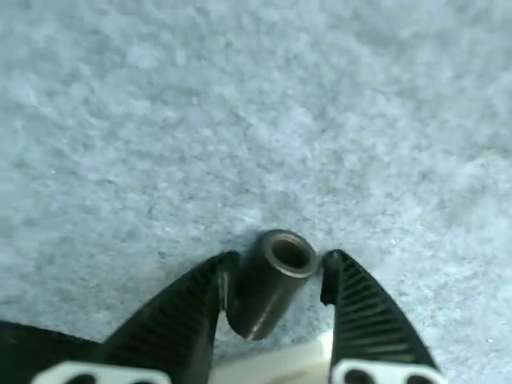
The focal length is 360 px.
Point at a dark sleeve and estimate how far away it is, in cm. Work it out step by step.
Position in the image: (268, 292)
Opposite edges: (238, 262), (292, 302)
Span in pixels = √((292 - 238)² + (302 - 262)²) = 67 px
True span ≈ 2.0 cm
Distance = focal length × true span / span in pixels = 360 × 2.0 / 67 = 10.7 cm
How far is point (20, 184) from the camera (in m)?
0.086
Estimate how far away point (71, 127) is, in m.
0.079
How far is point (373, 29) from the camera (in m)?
0.075
